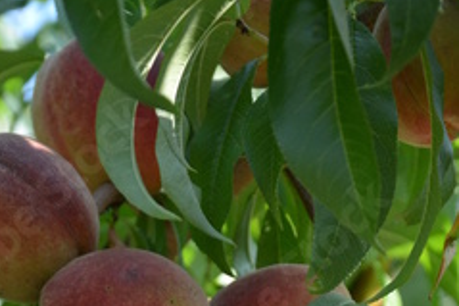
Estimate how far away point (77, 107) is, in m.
1.116
